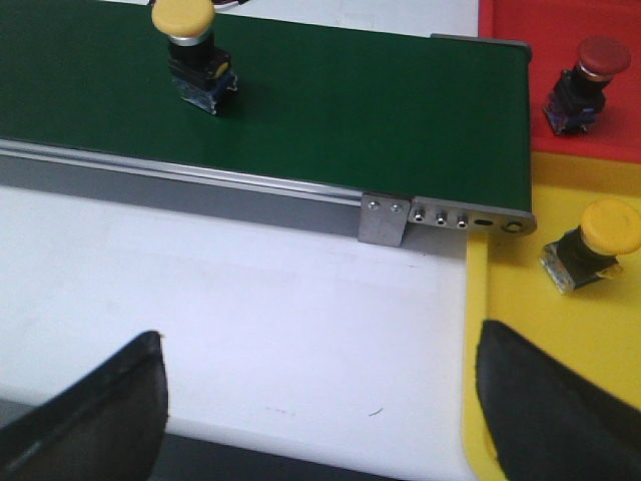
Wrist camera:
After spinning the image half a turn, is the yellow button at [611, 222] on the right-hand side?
no

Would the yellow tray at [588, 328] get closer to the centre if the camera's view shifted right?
yes

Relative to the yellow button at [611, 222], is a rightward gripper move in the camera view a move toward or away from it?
toward

